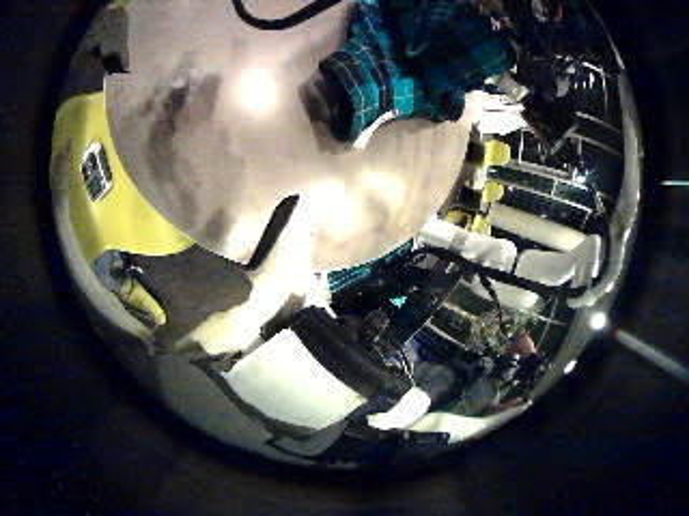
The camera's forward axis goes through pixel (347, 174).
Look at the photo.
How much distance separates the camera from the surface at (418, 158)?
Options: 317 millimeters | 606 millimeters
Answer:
317 millimeters
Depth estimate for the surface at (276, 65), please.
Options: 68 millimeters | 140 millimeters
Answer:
140 millimeters
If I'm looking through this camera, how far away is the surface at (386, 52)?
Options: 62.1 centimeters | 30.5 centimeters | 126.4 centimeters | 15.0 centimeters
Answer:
15.0 centimeters
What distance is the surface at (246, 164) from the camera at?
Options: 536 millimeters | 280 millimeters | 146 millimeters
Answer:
146 millimeters
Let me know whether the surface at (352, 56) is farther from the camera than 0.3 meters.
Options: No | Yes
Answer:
No
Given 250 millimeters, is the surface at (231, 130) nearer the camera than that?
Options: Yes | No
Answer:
Yes
